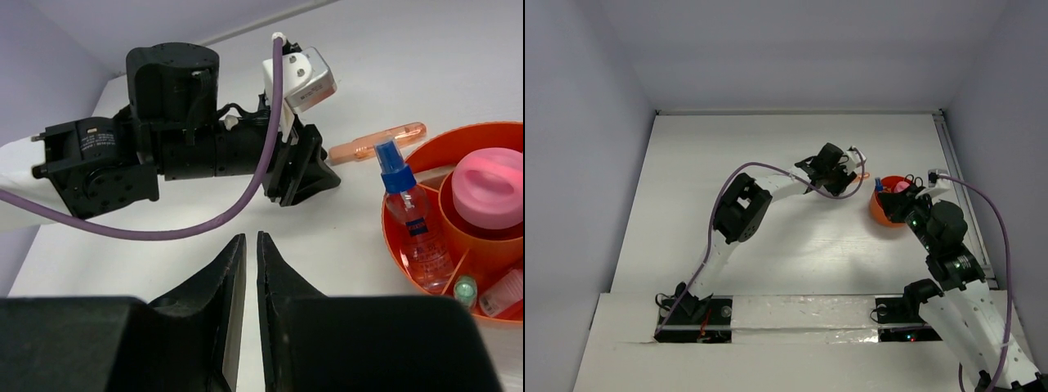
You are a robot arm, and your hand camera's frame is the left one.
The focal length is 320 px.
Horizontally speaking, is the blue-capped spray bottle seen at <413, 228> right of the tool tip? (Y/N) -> Y
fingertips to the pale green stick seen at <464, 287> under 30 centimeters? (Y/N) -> Y
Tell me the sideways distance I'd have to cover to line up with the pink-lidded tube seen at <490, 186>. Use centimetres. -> right 12.8 centimeters
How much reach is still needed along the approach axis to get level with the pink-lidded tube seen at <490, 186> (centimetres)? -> 3.4 centimeters
